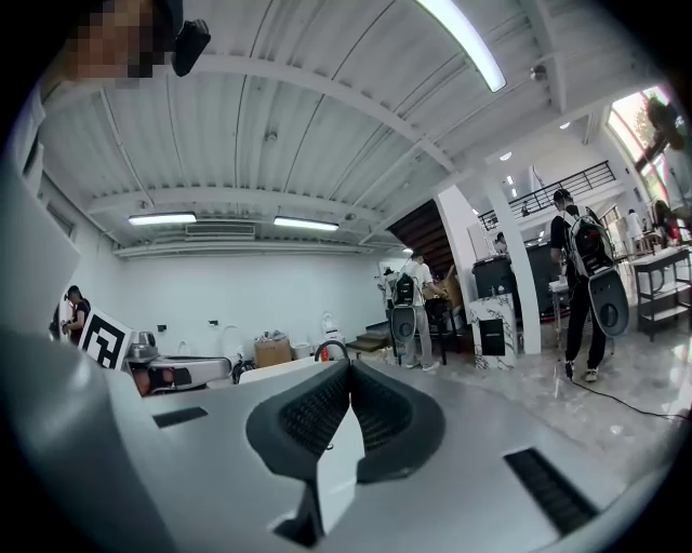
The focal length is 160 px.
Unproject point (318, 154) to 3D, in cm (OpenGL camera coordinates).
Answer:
(-41.4, 210.2, -237.1)

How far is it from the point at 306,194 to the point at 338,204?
0.827 meters

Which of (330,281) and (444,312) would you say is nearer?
(444,312)

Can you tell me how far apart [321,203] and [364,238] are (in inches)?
83.97

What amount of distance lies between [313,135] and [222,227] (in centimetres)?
297.7

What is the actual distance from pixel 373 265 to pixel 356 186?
401.9cm

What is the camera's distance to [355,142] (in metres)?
2.206

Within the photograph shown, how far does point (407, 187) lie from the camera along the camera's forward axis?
137.25 inches

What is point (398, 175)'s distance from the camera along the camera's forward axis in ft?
10.088

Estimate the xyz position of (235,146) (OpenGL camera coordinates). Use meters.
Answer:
(-1.639, 2.025, -1.817)

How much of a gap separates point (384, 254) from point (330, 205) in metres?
4.327

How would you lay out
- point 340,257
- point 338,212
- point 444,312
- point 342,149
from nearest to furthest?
point 342,149 < point 444,312 < point 338,212 < point 340,257

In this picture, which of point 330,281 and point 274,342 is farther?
point 330,281

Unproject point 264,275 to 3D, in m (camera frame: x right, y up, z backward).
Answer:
(-2.340, 0.093, -4.615)

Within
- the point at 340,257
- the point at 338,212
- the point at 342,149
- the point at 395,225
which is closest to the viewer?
the point at 342,149

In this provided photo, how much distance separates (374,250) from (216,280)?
216.90 inches

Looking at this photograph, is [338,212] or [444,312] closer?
[444,312]

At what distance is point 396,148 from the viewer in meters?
2.379

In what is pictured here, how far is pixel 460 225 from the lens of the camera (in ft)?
11.459

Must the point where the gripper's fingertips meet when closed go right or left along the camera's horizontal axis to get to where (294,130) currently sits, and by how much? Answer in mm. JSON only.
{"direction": "left", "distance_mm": 689}

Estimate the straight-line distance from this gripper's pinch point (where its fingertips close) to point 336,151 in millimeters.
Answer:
3155

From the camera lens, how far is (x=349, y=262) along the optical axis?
6276 millimetres

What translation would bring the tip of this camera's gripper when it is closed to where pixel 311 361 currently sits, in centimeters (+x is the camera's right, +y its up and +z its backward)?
(-38.5, -99.0, -182.7)

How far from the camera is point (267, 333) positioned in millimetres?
3802

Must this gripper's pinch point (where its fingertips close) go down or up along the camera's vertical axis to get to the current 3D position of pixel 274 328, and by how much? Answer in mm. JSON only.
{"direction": "down", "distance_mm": 1380}

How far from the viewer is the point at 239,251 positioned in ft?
14.127

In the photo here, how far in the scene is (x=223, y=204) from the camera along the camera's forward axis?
295.9 centimetres
